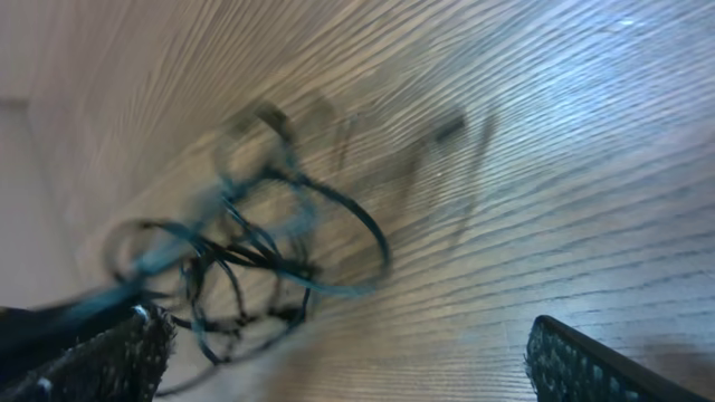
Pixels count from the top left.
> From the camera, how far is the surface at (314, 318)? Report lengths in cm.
36
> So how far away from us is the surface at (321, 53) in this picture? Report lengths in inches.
11
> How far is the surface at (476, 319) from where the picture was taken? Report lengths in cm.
25
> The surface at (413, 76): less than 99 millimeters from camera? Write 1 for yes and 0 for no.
0
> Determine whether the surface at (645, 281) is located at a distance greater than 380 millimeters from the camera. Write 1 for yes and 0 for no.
0
